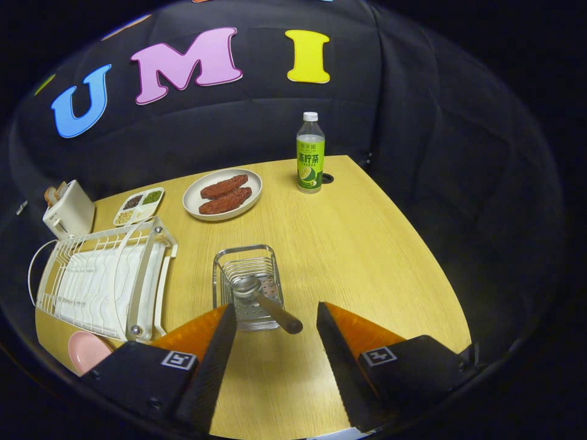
Seen from the camera, the pale round dish at 222,194 lies at a depth of 18.2 inches.
Between the white divided tray at 139,206 and the spot at 382,241, the one closer to the camera is the spot at 382,241.
Of the spot at 402,309 and the spot at 401,137, the one in front from the camera's view is the spot at 402,309.
From the lens, the spot at 367,181 is about 20.7 inches away.
The spot at 353,165 lies at roughly 23.6 inches from the camera.
The estimated distance from the pale round dish at 222,194 to the white divided tray at 139,206 is 10.2 inches.
From the camera's viewpoint, the farther of the spot at 323,300 and the spot at 246,240 is the spot at 246,240.
